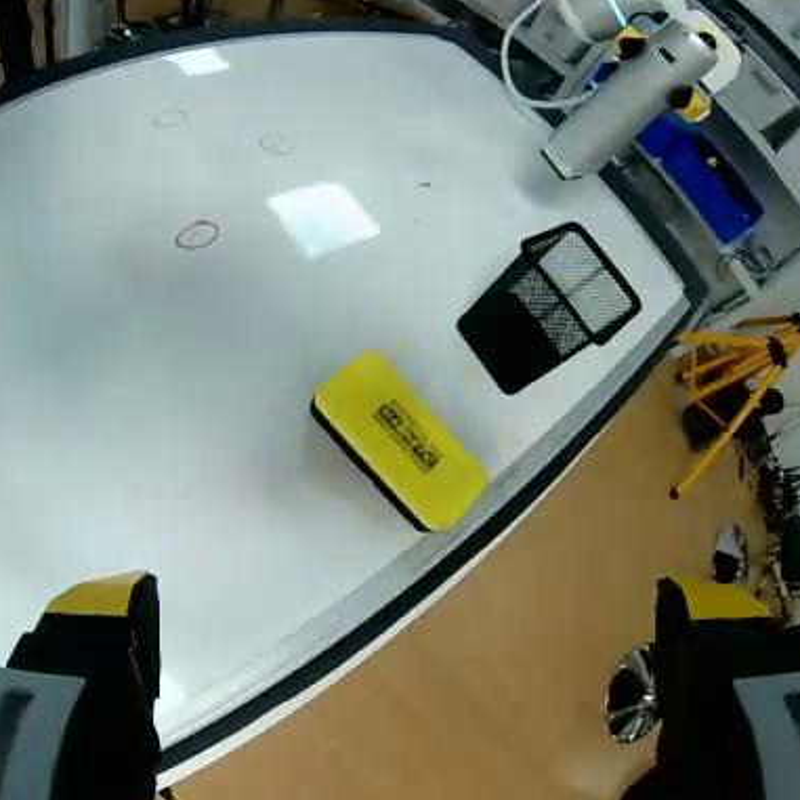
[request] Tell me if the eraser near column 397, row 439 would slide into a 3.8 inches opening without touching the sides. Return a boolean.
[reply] True
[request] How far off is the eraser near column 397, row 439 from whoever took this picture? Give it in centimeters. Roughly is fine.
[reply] 25 centimeters
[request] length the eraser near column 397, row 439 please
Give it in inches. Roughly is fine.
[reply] 4 inches
